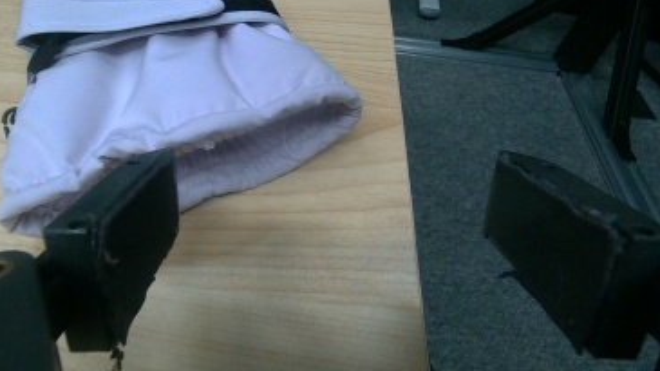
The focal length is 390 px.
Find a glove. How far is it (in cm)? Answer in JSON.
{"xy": [172, 67], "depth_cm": 12.7}
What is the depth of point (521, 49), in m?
1.234
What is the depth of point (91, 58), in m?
0.130
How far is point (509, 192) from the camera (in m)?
0.086
